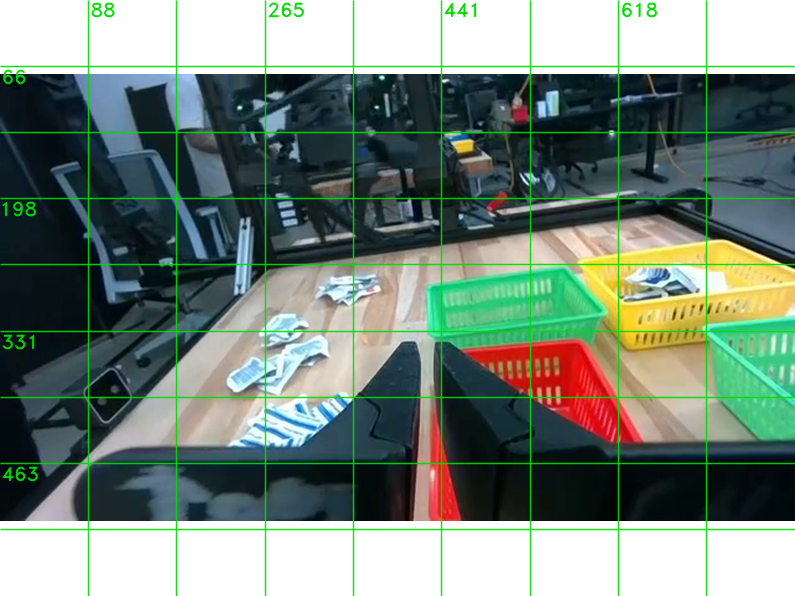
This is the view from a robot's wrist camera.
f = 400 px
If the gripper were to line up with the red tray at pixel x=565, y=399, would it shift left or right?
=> right
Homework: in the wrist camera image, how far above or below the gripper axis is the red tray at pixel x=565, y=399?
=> 12 centimetres down
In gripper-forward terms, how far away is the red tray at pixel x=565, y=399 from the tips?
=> 16 centimetres
